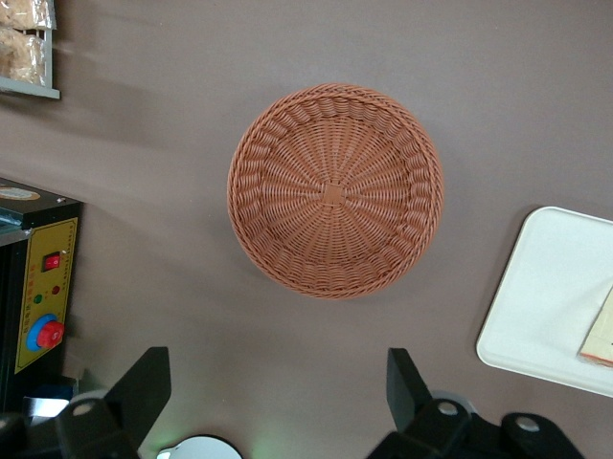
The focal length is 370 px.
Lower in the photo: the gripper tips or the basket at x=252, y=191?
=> the gripper tips
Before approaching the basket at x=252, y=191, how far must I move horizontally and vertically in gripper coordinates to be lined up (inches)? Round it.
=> 3 inches left / 2 inches up
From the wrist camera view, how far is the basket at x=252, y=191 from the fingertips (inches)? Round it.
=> approx 16 inches
